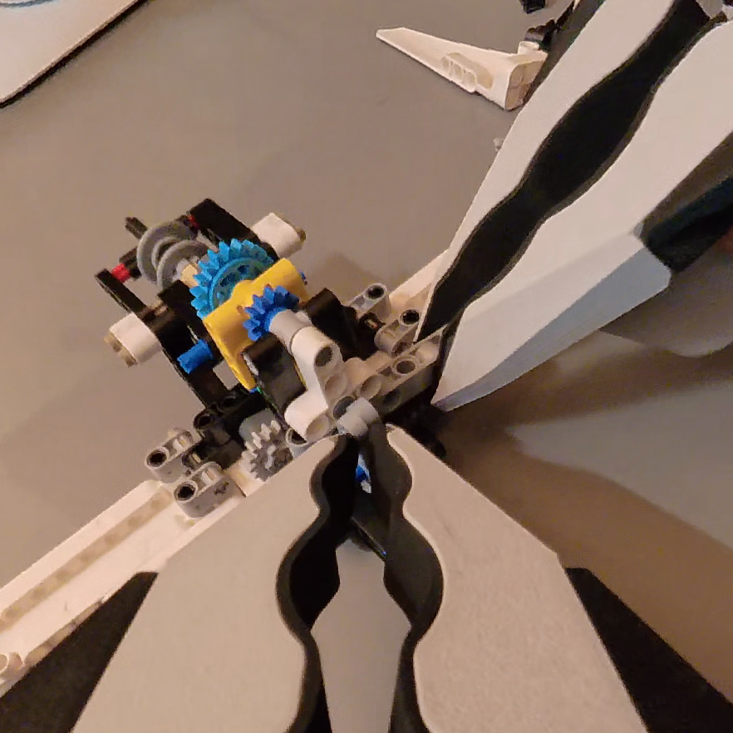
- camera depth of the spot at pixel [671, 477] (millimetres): 175
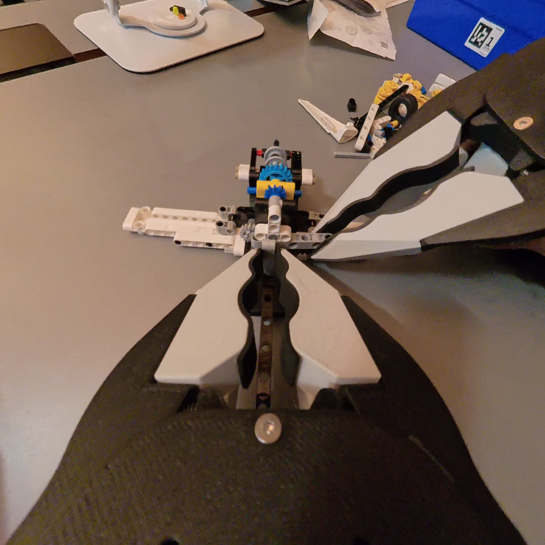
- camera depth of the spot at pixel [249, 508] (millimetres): 40
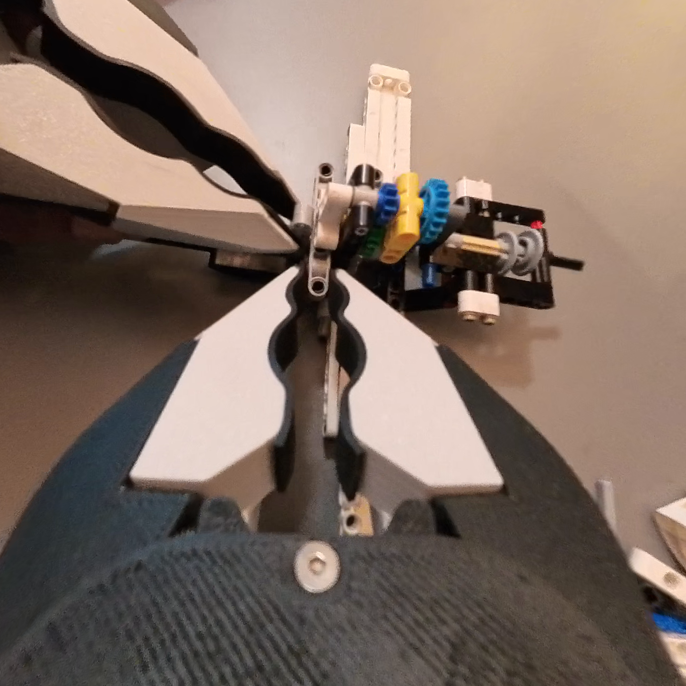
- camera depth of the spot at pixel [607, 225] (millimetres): 199
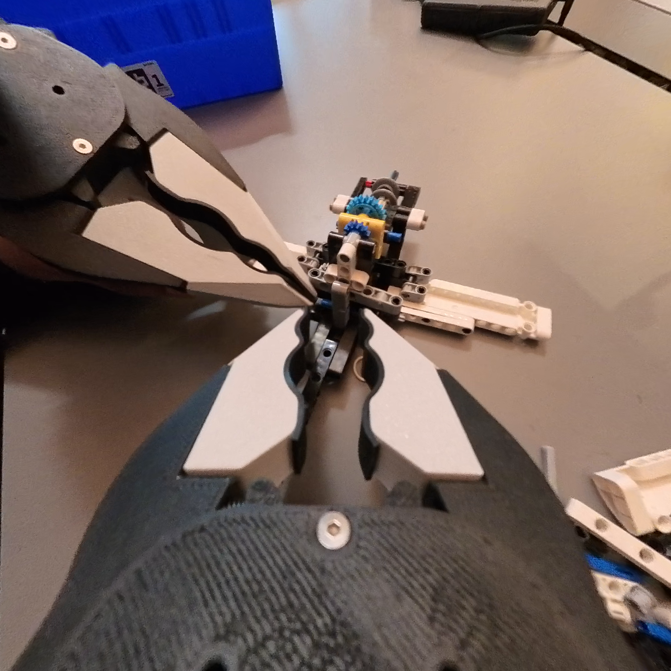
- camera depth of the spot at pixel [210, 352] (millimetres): 186
